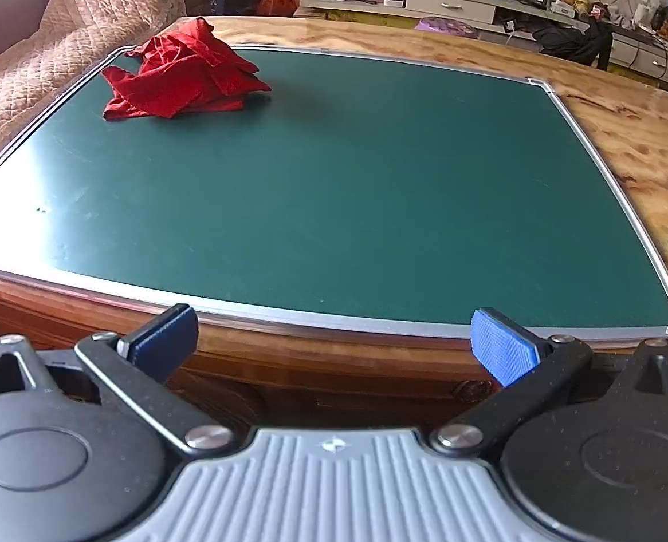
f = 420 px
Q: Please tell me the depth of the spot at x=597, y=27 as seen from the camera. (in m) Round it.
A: 1.37
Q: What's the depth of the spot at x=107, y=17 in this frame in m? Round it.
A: 1.20
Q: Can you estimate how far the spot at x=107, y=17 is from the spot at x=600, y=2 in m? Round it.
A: 2.66
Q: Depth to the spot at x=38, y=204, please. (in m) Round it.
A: 0.39
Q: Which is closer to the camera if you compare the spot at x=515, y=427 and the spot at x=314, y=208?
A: spot at x=515, y=427
